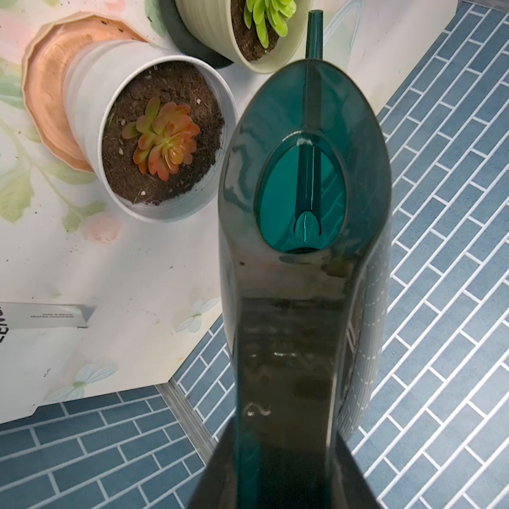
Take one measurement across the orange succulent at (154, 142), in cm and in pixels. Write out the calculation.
Physical size ≈ 5.7 cm
Opposite edges: (133, 158), (190, 117)
Size in pixels = √((190 - 133)² + (158 - 117)²) = 70 px
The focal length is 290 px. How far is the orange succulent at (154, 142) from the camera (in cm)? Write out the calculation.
Distance = focal length × physical size / size in pixels = 290 × 5.7 / 70 = 23.6 cm
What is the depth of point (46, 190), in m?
0.301
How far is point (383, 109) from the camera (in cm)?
73.0
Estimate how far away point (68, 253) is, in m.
0.358
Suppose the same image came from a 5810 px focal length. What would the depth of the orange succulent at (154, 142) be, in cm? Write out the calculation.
Distance = focal length × physical size / size in pixels = 5810 × 5.7 / 70 = 473.1 cm
